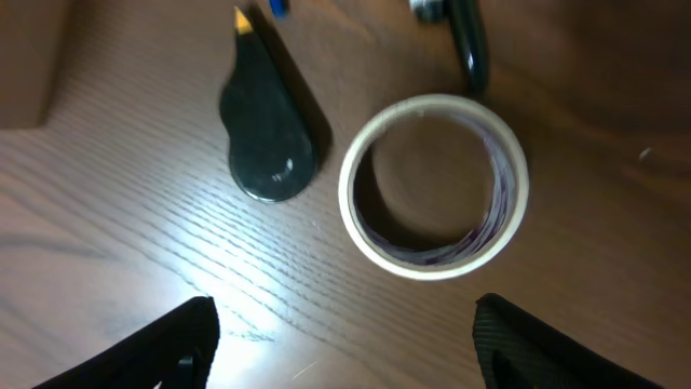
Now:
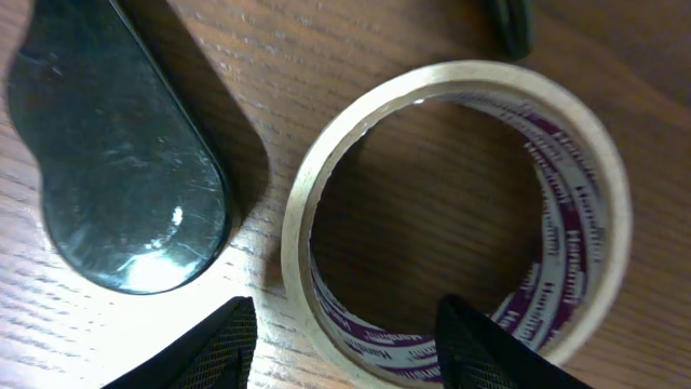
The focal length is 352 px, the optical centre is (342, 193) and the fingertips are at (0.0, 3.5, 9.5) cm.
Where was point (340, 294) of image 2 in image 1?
[367, 218]
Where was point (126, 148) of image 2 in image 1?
[270, 132]
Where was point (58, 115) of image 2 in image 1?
[241, 115]
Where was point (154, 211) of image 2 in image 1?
[279, 162]
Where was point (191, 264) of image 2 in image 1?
[294, 189]
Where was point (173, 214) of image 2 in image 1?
[288, 164]
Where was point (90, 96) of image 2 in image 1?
[256, 107]
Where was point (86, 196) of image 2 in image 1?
[250, 154]
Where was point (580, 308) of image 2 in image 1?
[498, 232]
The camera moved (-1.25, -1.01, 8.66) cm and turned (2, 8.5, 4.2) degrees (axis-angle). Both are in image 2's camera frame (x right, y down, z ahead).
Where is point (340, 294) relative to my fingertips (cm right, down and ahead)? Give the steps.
Match in image 1: (367, 218)
Lens distortion: small
Corrected for the turn = (367, 218) rotated by (-2, -8.5, -4.2) degrees = (317, 230)
Parallax in y = 230 - 294 = -64 px
Pixels from centre = 230 - 193 = 37 px
Depth = (focal length · move down - pixels from centre · move ahead) / parallax = (352 · (-1.01) - 37 · 8.66) / (-64) = (-355.52 - 320.42) / (-64) = -675.94 / (-64) = 10.6 cm
Right of the camera = (x - centre x) · depth / focal length = (340 - 342) · 10.6 / 352 = -0.1 cm
Down from the camera = (y - centre y) · depth / focal length = (294 - 193) · 10.6 / 352 = 3.0 cm
From the fingertips = (right, down, depth) - fingertips = (-0.1, 3.0, 10.6) - (0.0, 3.5, 9.5) = (-0.1, -0.5, 1.1) cm
Is that point where the fingertips would close? maybe
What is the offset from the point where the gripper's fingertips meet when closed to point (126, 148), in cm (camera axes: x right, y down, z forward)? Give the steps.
Match in image 1: (270, 132)
Lens distortion: small
Corrected for the turn = (270, 132) rotated by (-2, -8.5, -4.2) degrees = (210, 150)
Parallax in x = 210 - 126 = 84 px
Pixels from centre = 210 - 342 = -132 px
Depth = (focal length · move right - pixels from centre · move ahead) / parallax = (352 · (-1.25) - (-132) · 8.66) / 84 = (-440 - (-1143.12)) / 84 = 703.12 / 84 = 8.4 cm
Right of the camera = (x - centre x) · depth / focal length = (126 - 342) · 8.4 / 352 = -5.2 cm
Down from the camera = (y - centre y) · depth / focal length = (148 - 193) · 8.4 / 352 = -1.1 cm
From the fingertips = (right, down, depth) - fingertips = (-5.2, -1.1, 8.4) - (0.0, 3.5, 9.5) = (-5.2, -4.6, -1.1) cm
Is that point where the fingertips would close? no
